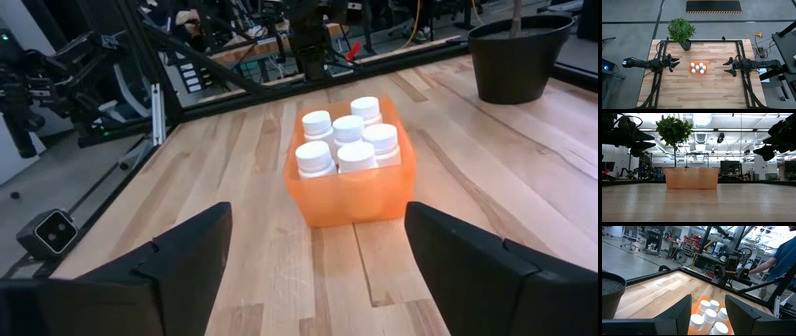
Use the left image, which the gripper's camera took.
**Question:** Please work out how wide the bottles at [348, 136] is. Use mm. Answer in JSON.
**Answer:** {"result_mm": 31}

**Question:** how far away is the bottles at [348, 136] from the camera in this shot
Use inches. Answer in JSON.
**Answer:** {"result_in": 12.3}

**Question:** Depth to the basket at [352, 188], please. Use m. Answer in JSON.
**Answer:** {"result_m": 0.280}

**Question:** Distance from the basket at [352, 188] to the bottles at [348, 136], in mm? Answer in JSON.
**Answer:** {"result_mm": 61}

